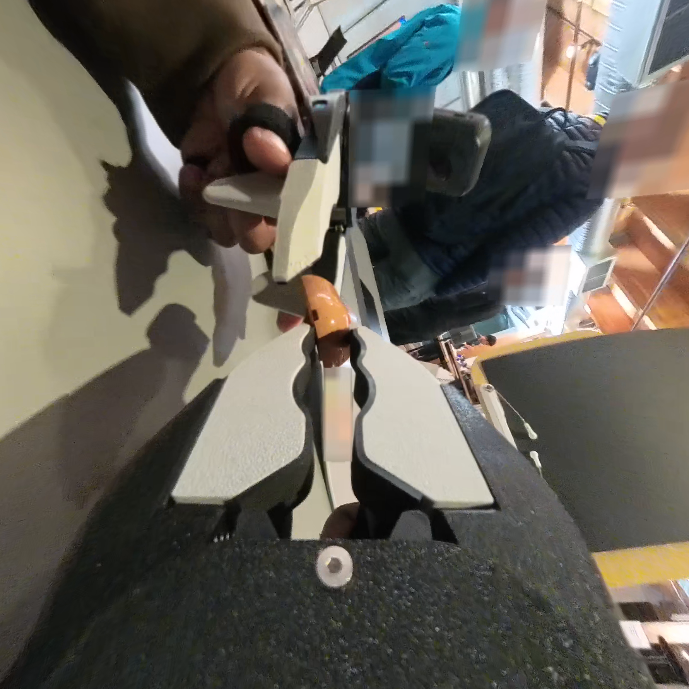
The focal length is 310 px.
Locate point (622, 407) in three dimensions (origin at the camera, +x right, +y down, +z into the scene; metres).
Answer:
(0.415, 0.095, 0.478)

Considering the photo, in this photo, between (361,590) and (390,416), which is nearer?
(361,590)

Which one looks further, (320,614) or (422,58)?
(422,58)

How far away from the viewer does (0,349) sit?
106 millimetres

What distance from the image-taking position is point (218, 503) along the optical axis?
0.201ft

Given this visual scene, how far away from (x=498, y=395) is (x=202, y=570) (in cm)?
54.4

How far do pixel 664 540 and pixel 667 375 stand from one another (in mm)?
240

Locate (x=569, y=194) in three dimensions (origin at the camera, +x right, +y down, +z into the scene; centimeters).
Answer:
(60.7, -40.3, 86.9)

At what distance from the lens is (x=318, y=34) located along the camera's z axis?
4.772 meters

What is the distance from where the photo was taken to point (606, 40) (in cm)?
231.8

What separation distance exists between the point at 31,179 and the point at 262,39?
14.8cm

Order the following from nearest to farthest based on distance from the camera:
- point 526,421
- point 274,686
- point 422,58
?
point 274,686 → point 526,421 → point 422,58

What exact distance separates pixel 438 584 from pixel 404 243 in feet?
4.068

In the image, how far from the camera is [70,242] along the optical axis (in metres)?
0.142

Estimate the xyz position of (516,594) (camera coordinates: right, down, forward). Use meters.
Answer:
(0.026, 0.038, 0.048)

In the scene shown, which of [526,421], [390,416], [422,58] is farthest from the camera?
[422,58]

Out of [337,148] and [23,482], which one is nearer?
[23,482]

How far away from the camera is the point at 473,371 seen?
1.794 feet

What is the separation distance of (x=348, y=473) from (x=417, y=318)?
146.0 centimetres

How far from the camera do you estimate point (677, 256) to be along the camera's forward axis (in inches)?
110.54

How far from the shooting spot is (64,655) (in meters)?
0.041

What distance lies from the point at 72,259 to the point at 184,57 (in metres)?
0.131

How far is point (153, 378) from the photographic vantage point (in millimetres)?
156
